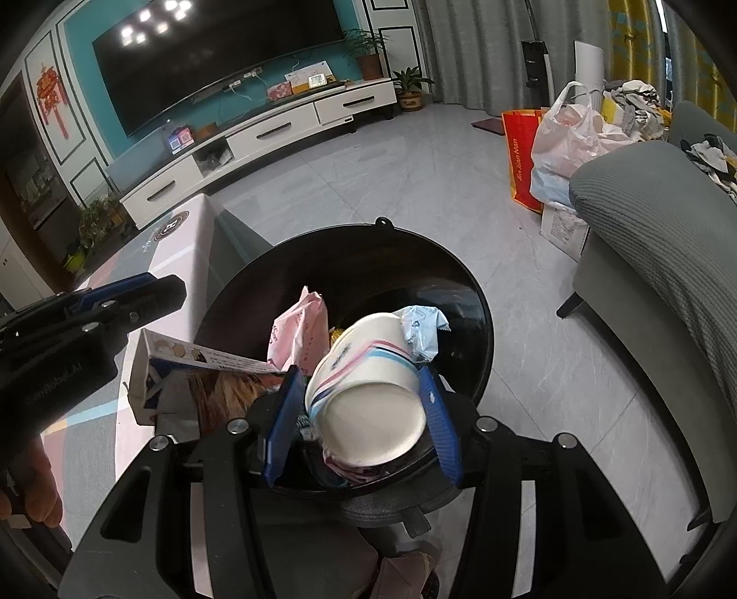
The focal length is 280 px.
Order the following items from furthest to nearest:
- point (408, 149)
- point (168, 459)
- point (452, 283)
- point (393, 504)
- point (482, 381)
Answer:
point (408, 149) → point (393, 504) → point (452, 283) → point (482, 381) → point (168, 459)

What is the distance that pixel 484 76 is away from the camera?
1.45 m

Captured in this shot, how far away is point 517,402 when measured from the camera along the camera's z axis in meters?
0.51

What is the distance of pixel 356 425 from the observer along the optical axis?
0.12 meters

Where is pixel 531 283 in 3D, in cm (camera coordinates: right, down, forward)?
(45.3, -4.5, 68.0)

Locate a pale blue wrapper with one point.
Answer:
(422, 332)

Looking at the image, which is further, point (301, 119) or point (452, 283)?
point (301, 119)

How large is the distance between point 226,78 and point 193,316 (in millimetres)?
1996

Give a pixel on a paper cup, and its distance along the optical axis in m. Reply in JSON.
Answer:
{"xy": [369, 396], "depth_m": 0.115}

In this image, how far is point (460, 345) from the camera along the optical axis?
0.721 ft

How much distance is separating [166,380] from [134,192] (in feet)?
6.49

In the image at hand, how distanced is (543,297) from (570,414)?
0.32 meters

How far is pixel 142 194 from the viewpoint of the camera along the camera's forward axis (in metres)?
1.33

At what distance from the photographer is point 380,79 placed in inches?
62.75

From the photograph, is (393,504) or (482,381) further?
(393,504)

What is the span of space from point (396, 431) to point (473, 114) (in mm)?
2282

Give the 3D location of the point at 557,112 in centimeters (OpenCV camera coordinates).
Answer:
(46.2, -45.3, 45.1)

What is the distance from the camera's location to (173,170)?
1361 mm

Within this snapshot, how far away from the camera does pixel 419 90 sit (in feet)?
6.12
